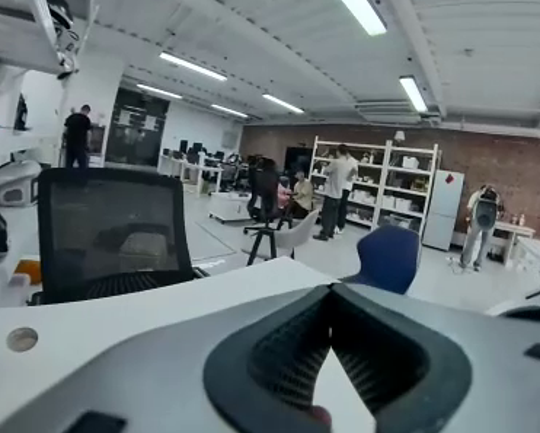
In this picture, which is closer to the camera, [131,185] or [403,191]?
[131,185]

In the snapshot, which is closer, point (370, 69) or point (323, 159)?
point (370, 69)

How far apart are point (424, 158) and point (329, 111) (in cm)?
240.2

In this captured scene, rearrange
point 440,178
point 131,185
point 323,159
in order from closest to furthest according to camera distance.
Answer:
point 131,185, point 440,178, point 323,159

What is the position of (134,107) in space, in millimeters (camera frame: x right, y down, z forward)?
(-3220, -2328, 4479)

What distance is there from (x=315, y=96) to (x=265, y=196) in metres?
3.00

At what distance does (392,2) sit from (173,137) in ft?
16.45

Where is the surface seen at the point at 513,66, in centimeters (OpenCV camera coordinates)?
(287.9, -175.4, 122.0)

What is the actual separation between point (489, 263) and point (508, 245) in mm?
487

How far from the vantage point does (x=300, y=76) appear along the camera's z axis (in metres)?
3.50

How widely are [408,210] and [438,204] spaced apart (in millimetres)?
598

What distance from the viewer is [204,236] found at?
117.20 inches

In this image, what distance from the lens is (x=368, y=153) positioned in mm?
4210

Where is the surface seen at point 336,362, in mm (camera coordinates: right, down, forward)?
(105, 264, 354)

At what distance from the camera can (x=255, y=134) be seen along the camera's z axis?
554.8cm

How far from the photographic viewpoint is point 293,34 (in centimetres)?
234.3

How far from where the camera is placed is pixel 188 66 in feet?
10.29

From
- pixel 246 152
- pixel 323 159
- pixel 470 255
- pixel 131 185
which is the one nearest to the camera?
pixel 131 185

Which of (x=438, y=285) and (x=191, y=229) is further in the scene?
(x=191, y=229)

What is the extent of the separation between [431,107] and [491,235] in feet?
8.46

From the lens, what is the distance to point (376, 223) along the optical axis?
4156 mm

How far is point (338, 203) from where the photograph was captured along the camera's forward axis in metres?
3.36

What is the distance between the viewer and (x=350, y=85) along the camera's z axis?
3.40 metres
